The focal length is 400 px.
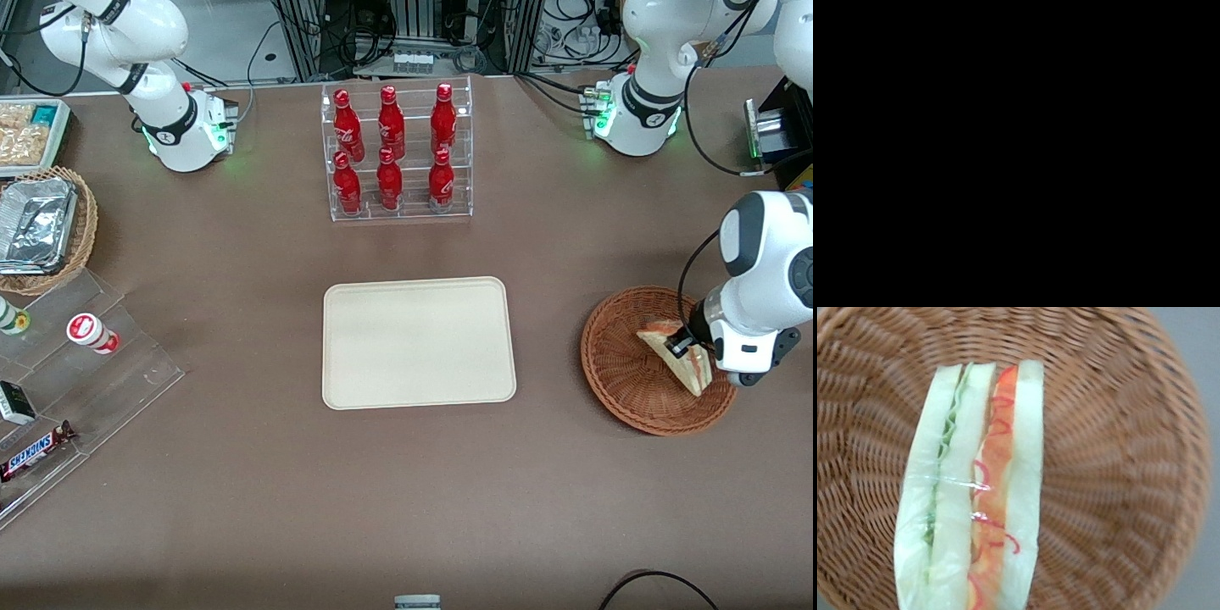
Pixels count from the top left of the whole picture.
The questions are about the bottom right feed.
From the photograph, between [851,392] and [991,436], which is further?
[851,392]

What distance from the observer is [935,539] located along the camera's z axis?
0.400 ft

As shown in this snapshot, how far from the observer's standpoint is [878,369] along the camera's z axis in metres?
0.286

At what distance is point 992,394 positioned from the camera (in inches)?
6.06

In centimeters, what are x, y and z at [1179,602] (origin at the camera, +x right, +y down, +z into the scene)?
(13.5, 12.1, 33.3)

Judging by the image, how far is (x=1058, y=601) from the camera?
0.308m

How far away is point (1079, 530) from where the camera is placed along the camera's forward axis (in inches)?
12.06

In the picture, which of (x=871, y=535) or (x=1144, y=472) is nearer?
(x=1144, y=472)

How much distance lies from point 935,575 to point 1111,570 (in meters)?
0.210

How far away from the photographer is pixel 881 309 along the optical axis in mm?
248

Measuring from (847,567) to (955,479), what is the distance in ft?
0.693

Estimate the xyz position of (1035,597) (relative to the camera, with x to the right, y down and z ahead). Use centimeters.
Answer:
(1.4, 11.3, 31.6)

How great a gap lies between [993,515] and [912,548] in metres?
0.028

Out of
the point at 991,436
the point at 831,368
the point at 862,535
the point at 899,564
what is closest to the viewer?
the point at 899,564

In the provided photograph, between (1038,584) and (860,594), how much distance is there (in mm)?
141

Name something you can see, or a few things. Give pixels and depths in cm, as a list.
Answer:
- empty basket (1111, 442): 29.3 cm
- sandwich (969, 534): 12.3 cm

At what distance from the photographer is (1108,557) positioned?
30.3 cm

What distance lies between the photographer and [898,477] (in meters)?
0.301
